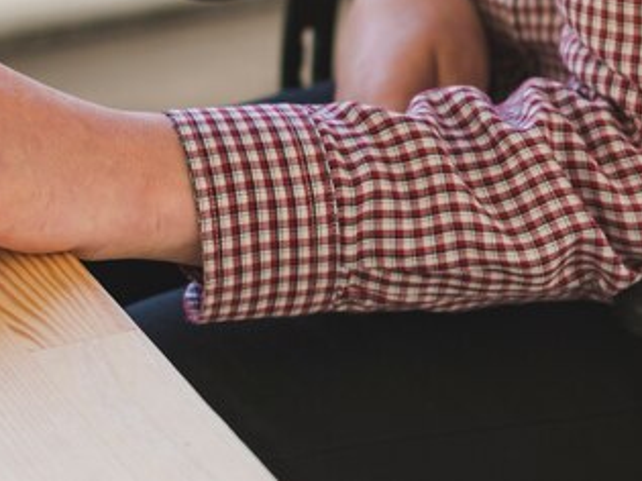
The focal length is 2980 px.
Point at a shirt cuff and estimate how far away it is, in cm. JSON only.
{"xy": [259, 212], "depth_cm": 122.5}
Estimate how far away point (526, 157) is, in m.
1.26
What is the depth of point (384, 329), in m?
1.35
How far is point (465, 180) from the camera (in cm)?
125.8
